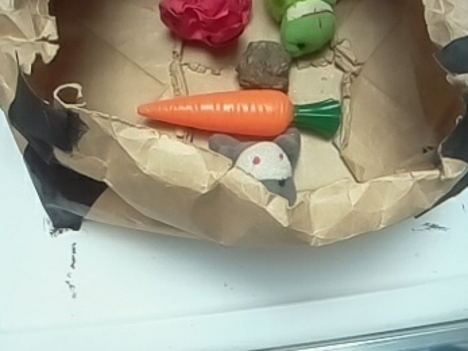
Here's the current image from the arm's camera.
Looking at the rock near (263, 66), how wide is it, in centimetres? Roughly 3.2 cm.
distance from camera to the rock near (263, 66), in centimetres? Roughly 27.9 cm.
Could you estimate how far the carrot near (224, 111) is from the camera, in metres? Roughly 0.276 m.
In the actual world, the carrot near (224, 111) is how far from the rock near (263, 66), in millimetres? Roughly 38 mm.
